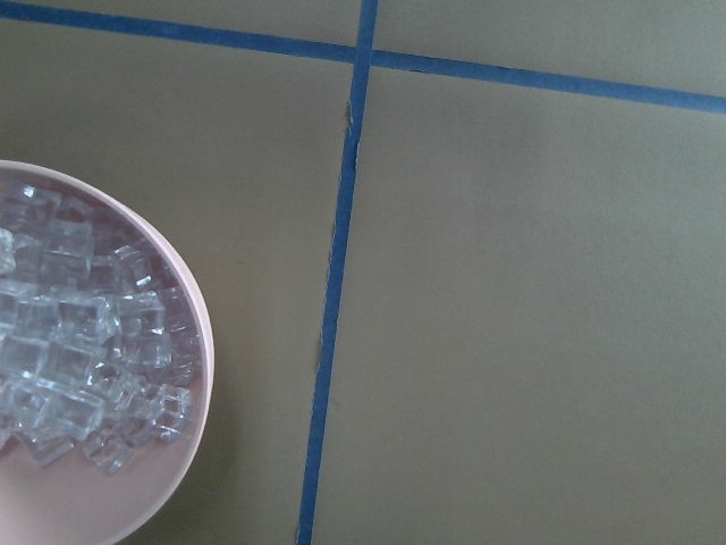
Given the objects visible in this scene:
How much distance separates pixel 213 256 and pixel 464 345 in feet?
0.577

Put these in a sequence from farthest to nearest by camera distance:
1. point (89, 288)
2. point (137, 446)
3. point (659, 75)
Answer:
point (659, 75)
point (137, 446)
point (89, 288)

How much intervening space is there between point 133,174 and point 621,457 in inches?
14.86

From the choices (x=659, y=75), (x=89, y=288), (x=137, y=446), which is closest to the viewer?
(x=89, y=288)

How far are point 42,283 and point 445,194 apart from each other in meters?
0.239

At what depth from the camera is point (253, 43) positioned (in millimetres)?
328

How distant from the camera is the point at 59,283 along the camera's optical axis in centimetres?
28.1

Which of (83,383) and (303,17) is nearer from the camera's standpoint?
(83,383)

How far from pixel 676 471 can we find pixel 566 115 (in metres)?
0.257

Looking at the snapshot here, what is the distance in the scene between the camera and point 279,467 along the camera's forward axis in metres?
0.357

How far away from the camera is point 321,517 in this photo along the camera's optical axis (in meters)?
0.362

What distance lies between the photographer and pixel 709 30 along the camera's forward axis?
33.3 cm

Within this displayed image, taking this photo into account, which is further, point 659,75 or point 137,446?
point 659,75

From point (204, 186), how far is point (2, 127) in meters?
0.132

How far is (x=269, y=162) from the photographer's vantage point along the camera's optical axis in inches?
13.24

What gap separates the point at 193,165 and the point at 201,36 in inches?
3.13

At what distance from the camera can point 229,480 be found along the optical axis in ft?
1.173

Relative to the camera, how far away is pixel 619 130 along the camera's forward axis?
0.339 meters

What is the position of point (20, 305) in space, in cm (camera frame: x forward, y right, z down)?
(27.9, -18.3, 1.9)

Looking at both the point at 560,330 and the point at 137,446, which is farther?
the point at 560,330

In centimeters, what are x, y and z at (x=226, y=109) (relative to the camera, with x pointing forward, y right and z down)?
(33.2, -8.7, -10.2)

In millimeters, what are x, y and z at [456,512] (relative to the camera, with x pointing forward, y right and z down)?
(363, 64, 167)

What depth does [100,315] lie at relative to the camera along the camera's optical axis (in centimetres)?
28.3
